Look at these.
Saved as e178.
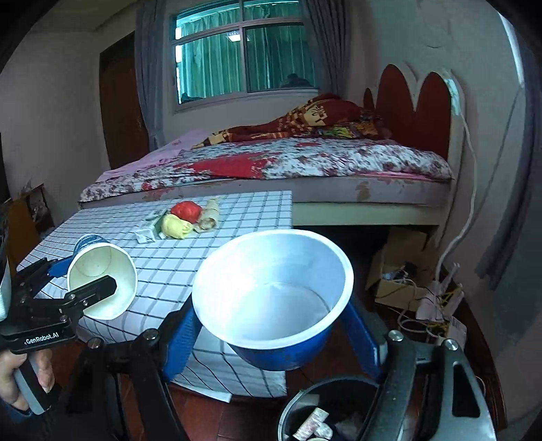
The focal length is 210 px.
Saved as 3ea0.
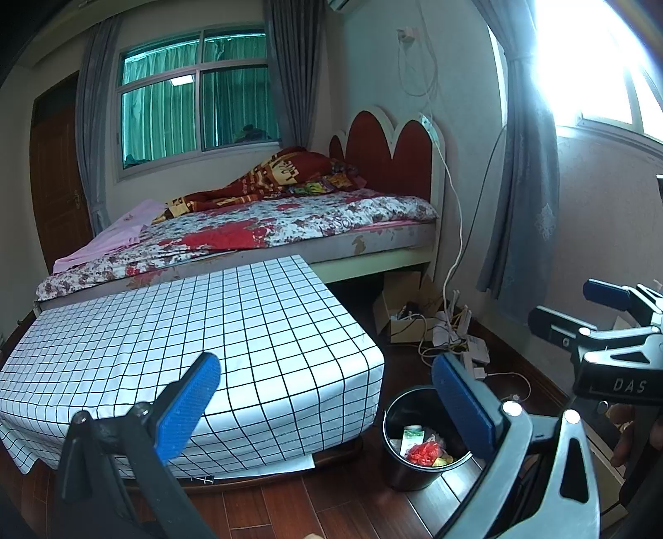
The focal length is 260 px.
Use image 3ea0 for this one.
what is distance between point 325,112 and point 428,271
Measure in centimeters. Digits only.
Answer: 180.2
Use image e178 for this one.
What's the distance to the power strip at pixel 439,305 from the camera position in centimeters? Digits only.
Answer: 60.0
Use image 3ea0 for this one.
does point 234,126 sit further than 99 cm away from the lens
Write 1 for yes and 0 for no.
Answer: 1
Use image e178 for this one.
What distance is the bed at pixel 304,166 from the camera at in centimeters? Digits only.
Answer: 71.9
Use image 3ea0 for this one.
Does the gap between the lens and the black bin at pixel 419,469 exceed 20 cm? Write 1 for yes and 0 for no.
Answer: 1
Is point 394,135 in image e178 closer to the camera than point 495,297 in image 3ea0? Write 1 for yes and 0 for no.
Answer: 0
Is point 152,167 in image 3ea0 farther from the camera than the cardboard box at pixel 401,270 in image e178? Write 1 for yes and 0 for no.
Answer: 1
